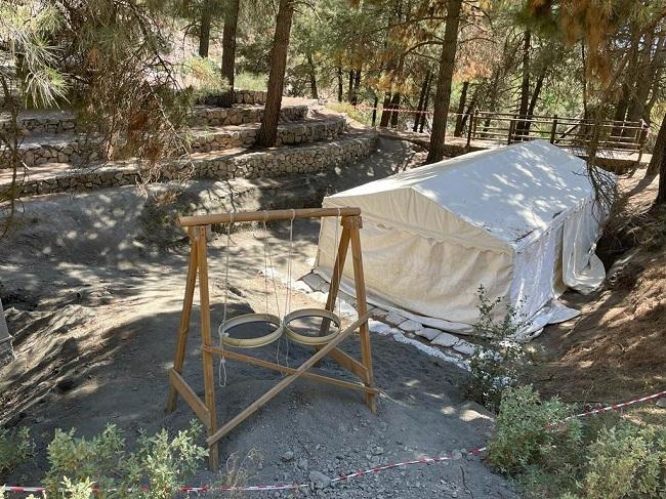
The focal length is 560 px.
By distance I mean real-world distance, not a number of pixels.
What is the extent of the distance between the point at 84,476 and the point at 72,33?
3.54 meters

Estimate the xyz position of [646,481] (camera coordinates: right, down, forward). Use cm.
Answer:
(154, 114, 274)

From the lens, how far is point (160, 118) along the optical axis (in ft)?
16.5

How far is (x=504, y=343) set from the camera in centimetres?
614

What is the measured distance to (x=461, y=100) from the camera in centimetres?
2023

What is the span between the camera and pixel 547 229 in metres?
7.33

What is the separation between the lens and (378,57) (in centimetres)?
1279

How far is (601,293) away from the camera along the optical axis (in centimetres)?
794

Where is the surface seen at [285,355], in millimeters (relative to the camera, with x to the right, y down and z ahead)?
(-435, 963, 5070)

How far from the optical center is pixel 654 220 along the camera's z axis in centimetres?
878

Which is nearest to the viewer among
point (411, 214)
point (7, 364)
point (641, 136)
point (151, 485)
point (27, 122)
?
point (151, 485)

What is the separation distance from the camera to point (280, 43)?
11.4 m

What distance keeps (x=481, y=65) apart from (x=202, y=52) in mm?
7820

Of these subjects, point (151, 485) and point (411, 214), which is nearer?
point (151, 485)

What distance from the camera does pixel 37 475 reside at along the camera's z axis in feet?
10.9

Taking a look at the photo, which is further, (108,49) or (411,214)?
(411,214)

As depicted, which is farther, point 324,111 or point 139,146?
point 324,111

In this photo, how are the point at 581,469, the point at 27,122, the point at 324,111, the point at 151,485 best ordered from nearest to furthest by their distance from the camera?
the point at 151,485, the point at 581,469, the point at 27,122, the point at 324,111

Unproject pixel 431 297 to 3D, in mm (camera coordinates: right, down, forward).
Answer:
(1304, 635, 7328)

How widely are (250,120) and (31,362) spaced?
9215mm

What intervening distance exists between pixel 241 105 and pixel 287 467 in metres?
12.2

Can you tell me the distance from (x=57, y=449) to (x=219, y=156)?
9530 millimetres

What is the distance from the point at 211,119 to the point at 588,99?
8568 mm
